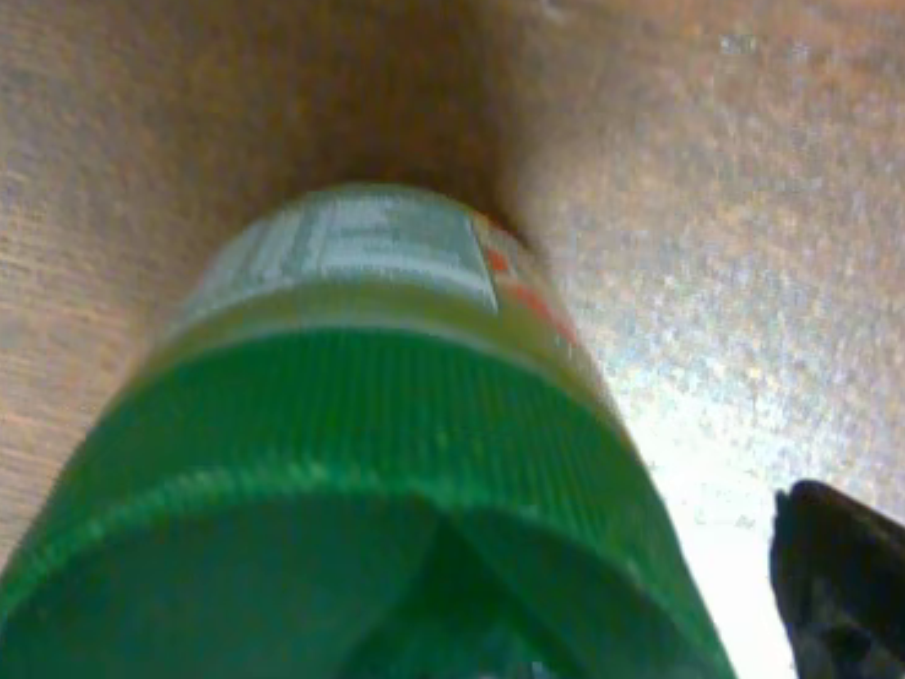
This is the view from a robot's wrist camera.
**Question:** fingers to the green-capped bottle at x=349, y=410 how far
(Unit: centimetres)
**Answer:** 3.7 cm

